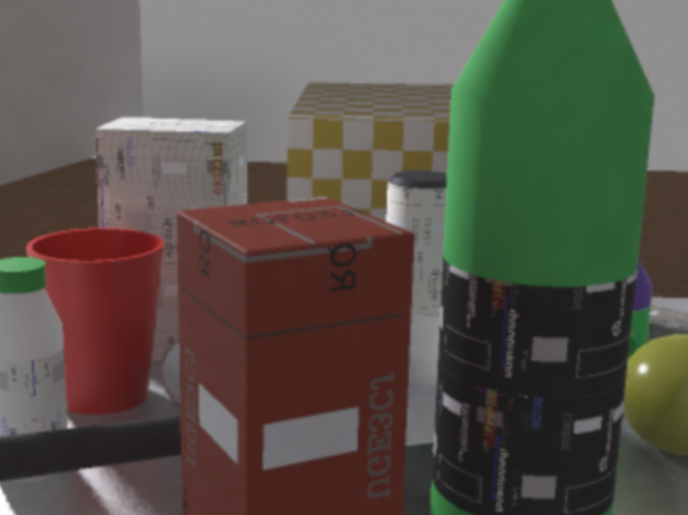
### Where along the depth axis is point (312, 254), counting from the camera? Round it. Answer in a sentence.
Point (312, 254) is at a depth of 37 cm.

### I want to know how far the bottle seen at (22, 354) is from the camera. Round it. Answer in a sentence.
The bottle seen at (22, 354) is at a depth of 57 cm.

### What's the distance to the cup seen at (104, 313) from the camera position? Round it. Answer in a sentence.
From where the picture was taken, the cup seen at (104, 313) is about 65 cm away.

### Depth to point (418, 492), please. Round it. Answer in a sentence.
In this image, the depth of point (418, 492) is roughly 58 cm.

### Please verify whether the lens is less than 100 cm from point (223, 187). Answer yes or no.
Yes

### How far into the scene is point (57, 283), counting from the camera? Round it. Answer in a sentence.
The camera is separated from point (57, 283) by 65 cm.

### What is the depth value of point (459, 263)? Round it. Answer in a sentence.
From where the picture was taken, point (459, 263) is about 47 cm away.

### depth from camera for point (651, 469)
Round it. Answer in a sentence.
The distance between the lens and point (651, 469) is 63 cm.

